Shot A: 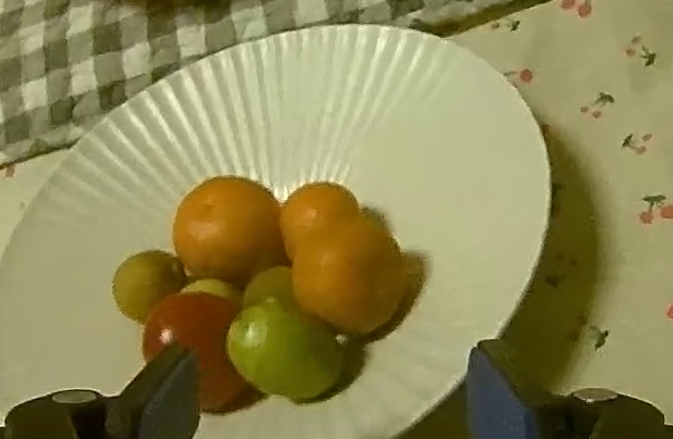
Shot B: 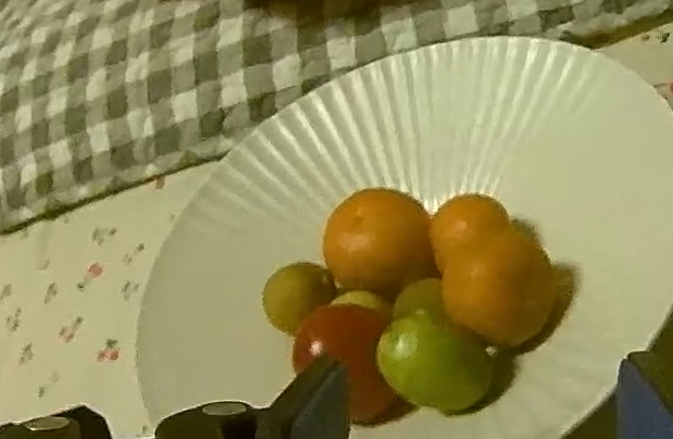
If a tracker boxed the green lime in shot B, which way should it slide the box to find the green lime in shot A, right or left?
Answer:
left
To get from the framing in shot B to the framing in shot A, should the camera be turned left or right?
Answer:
right
